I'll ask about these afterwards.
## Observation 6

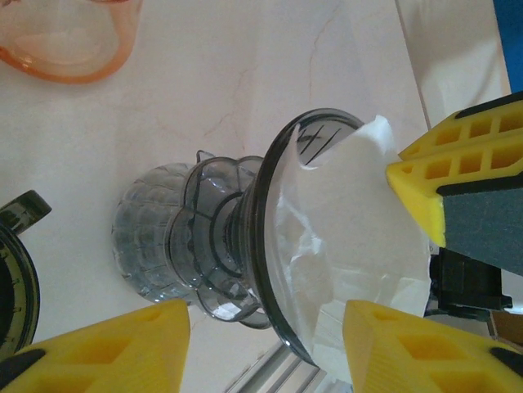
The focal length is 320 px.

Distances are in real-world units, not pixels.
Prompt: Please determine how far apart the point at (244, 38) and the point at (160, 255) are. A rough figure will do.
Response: ~25 centimeters.

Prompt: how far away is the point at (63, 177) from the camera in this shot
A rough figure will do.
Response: ~22 centimeters.

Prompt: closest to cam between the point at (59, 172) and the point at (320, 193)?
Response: The point at (320, 193).

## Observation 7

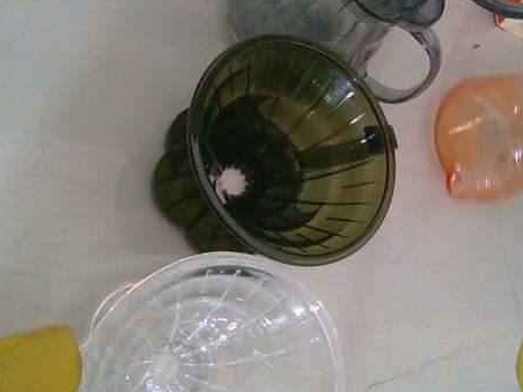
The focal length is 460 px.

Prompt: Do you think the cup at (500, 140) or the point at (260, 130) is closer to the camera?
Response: The point at (260, 130).

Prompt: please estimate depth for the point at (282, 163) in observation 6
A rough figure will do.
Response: ~11 centimeters.

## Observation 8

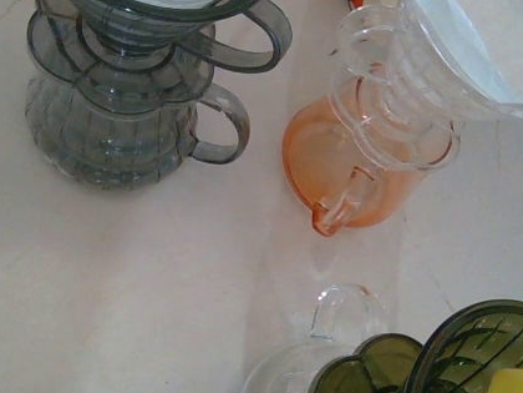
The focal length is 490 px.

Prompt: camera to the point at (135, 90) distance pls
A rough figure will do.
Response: ~24 centimeters.

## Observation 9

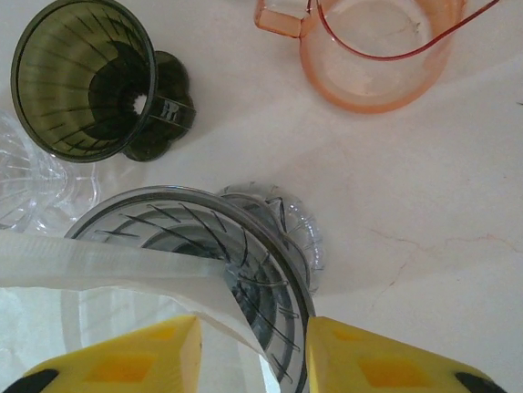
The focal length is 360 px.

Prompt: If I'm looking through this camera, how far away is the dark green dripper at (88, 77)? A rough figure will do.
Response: ~27 centimeters.

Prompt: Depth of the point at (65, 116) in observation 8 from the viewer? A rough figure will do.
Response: ~27 centimeters.

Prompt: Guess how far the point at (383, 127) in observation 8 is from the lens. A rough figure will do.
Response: ~30 centimeters.

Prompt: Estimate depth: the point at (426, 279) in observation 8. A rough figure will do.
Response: ~39 centimeters.

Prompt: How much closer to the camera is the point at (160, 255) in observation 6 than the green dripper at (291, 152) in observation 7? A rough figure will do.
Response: 6 centimeters.

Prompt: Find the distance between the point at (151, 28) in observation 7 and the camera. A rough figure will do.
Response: ~27 centimeters.

